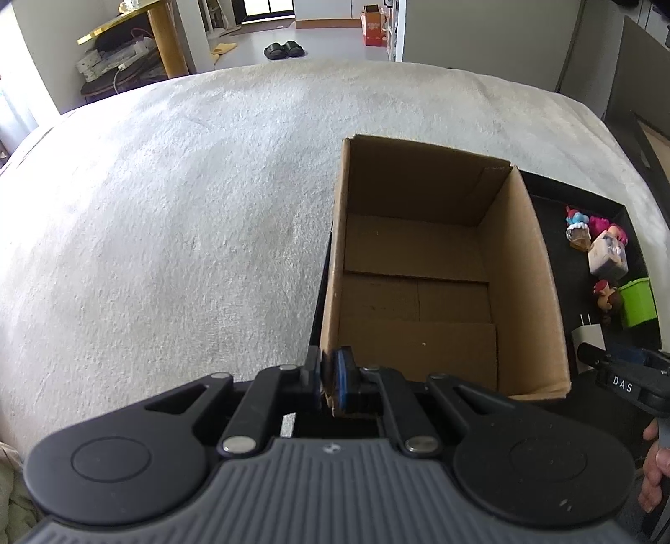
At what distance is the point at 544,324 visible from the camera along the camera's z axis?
6.65 inches

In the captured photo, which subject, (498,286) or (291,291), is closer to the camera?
(498,286)

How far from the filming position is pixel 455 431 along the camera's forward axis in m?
0.07

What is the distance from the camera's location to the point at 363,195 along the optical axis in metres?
0.27

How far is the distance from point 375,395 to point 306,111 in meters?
0.48

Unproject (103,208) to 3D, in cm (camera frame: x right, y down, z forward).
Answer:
(-34.3, -10.7, 37.2)

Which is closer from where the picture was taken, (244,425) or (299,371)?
(244,425)

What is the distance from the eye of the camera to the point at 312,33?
187.6cm

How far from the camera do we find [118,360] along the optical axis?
0.852 feet

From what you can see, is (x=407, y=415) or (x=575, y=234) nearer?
(x=407, y=415)

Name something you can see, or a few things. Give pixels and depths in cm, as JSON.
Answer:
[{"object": "white fluffy blanket", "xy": [188, 209], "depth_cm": 34.6}, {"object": "orange box", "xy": [374, 25], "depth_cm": 151.5}, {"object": "gold-topped table", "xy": [169, 43], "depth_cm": 68.7}]

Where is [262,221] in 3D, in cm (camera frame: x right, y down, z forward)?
(-7.3, -6.2, 32.6)

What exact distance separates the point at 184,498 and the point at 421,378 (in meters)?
0.20

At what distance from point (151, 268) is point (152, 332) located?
7.8 centimetres

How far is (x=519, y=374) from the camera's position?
0.616ft

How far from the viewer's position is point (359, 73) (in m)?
0.53

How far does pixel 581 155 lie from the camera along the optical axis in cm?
39.1

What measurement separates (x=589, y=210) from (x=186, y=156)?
594 millimetres
